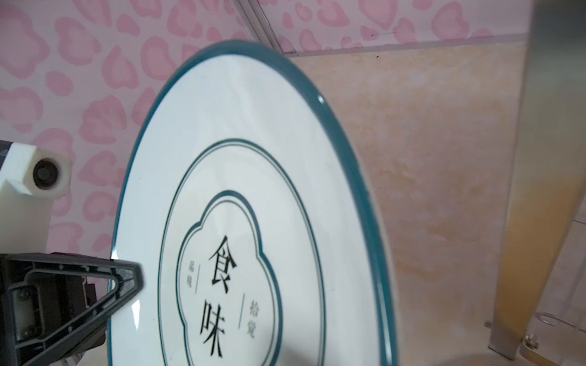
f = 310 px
What's the depth to the spot at (320, 123)?
[1] 0.078 meters
[2] 0.147 meters
1
Which of these is closer to the viewer: the spot at (377, 79) or the spot at (240, 340)?
[1] the spot at (240, 340)
[2] the spot at (377, 79)
1
Let me check the distance from the spot at (377, 79) to the spot at (320, 123).
[1] 0.264 meters
[2] 0.516 meters
2
Less than 0.3 meters between the lens and the spot at (544, 271)?
[1] No
[2] Yes
2
As seen in the photo, which lies farther from the camera: the spot at (92, 125) or the spot at (324, 328)?
[1] the spot at (92, 125)
[2] the spot at (324, 328)
1
How far is the spot at (375, 214) from me, looking through this camera?
[1] 0.031 meters
[2] 0.015 meters
[3] 0.062 meters
3
